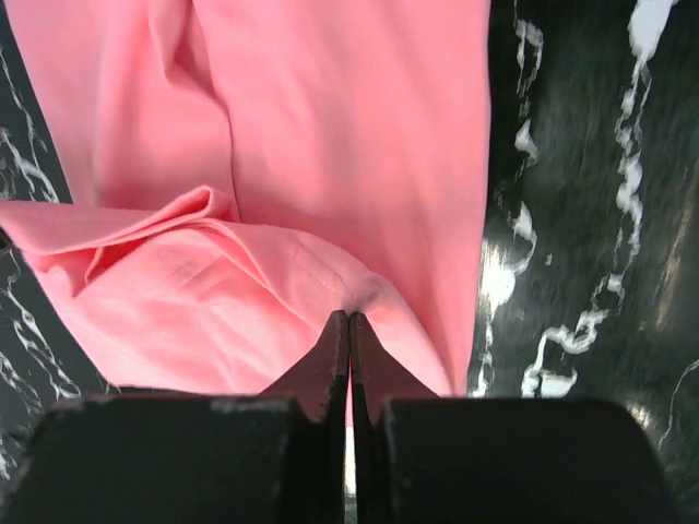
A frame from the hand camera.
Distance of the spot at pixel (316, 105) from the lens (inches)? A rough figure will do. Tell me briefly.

The spot at pixel (316, 105) appears at a camera distance of 7 inches.

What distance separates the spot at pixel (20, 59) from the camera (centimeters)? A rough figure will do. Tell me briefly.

From where the picture was taken, the spot at pixel (20, 59) is about 20 centimeters away.

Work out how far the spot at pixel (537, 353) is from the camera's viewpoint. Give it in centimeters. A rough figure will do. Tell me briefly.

Looking through the camera, the spot at pixel (537, 353) is about 20 centimeters away.

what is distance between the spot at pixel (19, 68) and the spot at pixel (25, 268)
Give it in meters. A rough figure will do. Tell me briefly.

distance from the spot at pixel (19, 68) to the spot at pixel (25, 268) is roughly 0.12 meters

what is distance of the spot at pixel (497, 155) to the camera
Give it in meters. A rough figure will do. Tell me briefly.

Measured from the camera, the spot at pixel (497, 155) is 0.17 meters away.

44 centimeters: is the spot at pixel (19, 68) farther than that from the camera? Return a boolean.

false

